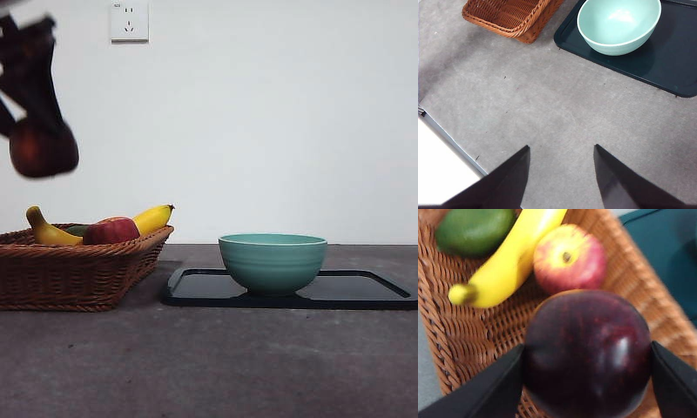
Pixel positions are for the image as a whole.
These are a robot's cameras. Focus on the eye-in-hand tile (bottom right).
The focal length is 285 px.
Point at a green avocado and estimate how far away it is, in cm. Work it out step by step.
Location: (474, 225)
Endpoints: (450, 209), (498, 245)
Size in the image = √((498 − 450)² + (245 − 209)²) = 60 px
Physical size ≈ 6.0 cm
Distance from the camera = focal length × physical size ÷ size in the image = 285 × 6.0 ÷ 60 = 28.5 cm
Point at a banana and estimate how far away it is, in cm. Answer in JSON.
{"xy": [524, 234], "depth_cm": 28.3}
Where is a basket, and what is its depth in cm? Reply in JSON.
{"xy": [427, 313], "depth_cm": 24.1}
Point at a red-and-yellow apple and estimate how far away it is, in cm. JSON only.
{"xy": [570, 258], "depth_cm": 25.5}
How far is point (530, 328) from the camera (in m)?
0.115
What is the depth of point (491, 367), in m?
0.100
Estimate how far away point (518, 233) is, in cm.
28.6
